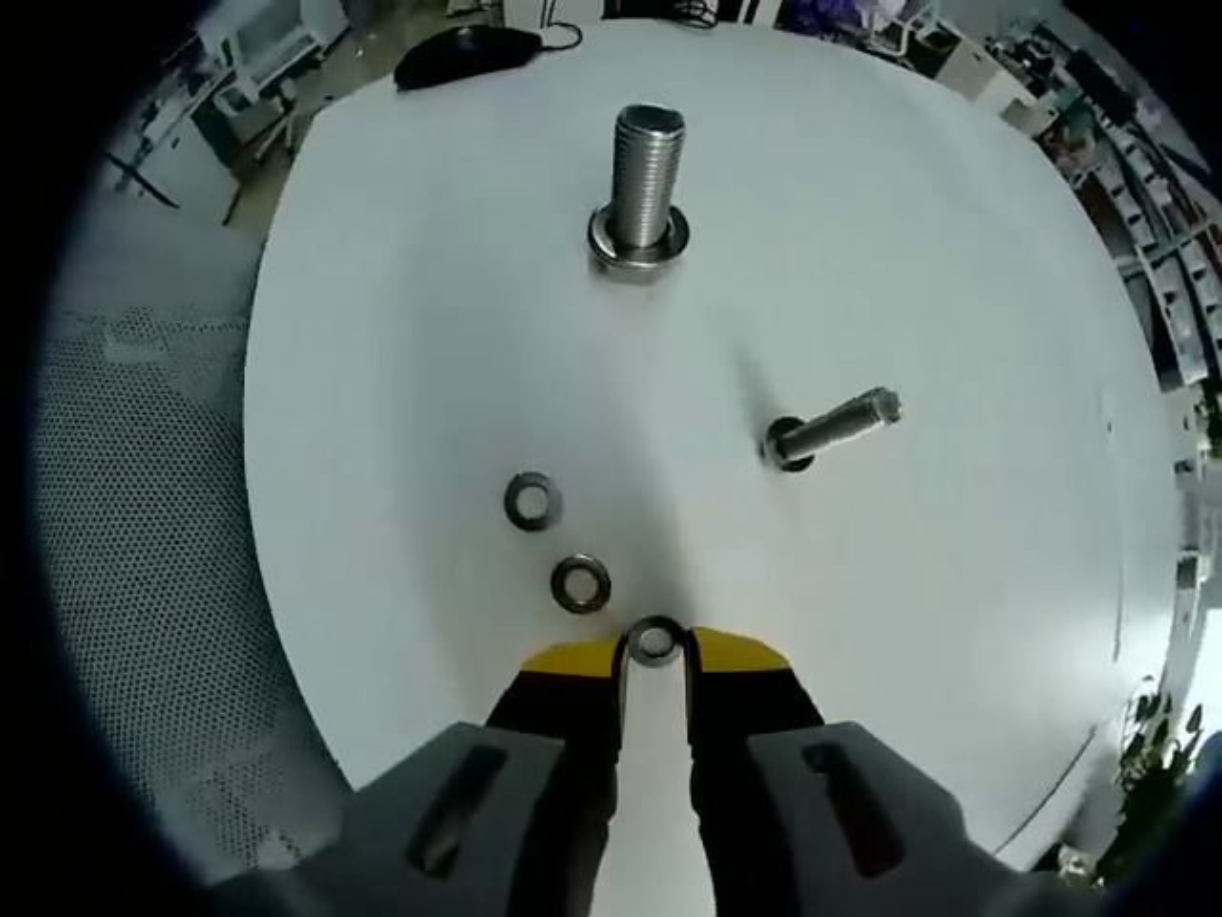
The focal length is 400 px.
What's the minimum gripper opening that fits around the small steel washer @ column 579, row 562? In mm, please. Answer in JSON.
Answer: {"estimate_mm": 19}
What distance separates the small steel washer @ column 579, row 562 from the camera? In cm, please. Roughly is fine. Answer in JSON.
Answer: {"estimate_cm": 13}
